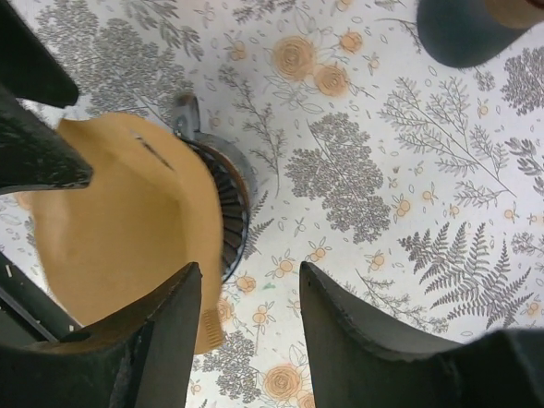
<question>Need the left-right offset of the dark round container near (457,32) wrt the fingertips. Use a full sentence.</question>
<answer>The lateral offset of the dark round container near (457,32) from the gripper fingertips is 6.9 in right.</answer>
<question>Looking down the gripper's axis, how far ahead of the tips is the dark round container near (457,32)? Use a full sentence.</question>
<answer>The dark round container near (457,32) lies ahead of the gripper tips, along the gripper axis, by 9.2 in.</answer>
